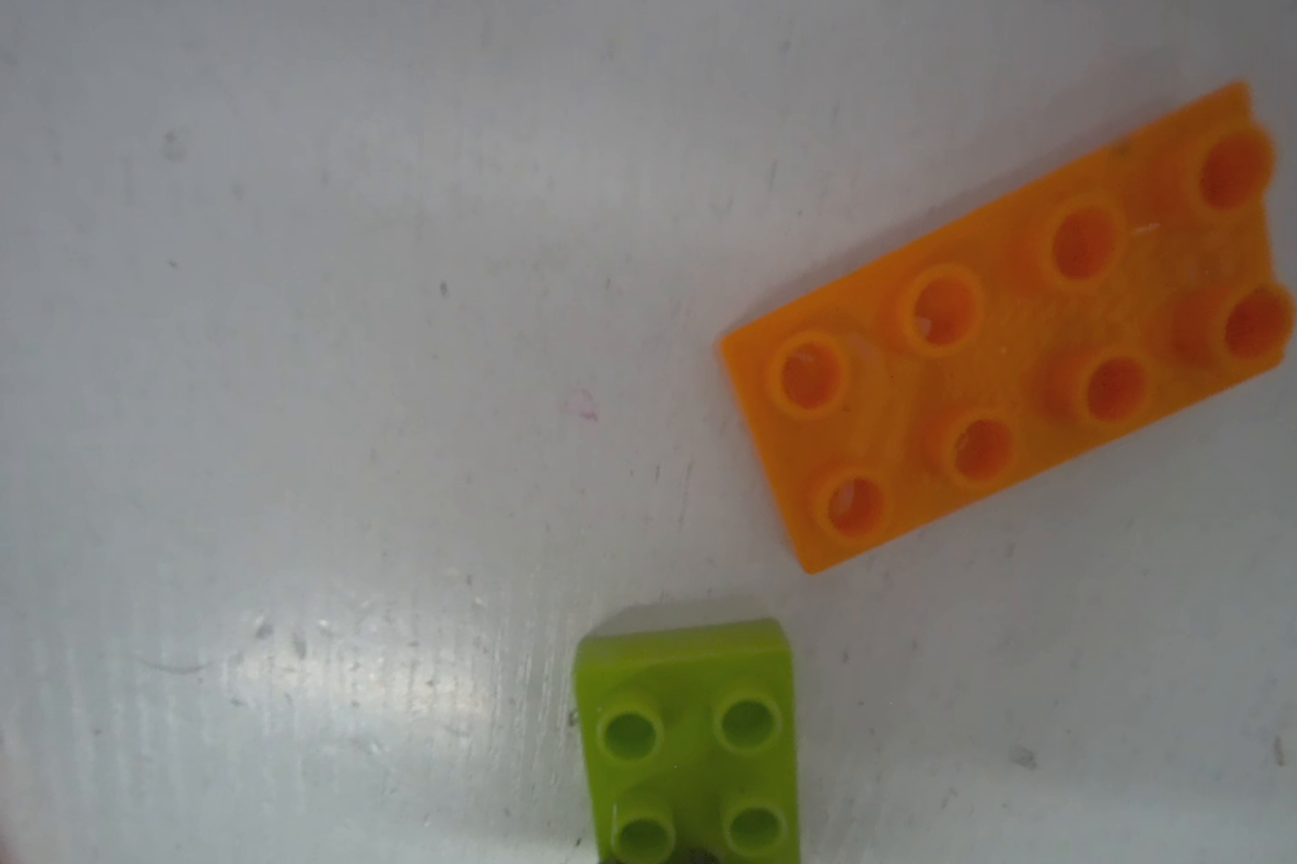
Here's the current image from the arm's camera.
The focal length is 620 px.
The orange brick at (x=1096, y=300) is the destination. Which way should the lime green lego brick at (x=684, y=696) be pushed: left or right? right
To place the lime green lego brick at (x=684, y=696) at the orange brick at (x=1096, y=300), would a person move it down or up in the picture? up
Considering the gripper fingers open to 14 mm, is the orange brick at (x=1096, y=300) narrow enough to fit between them? (yes/no) No.
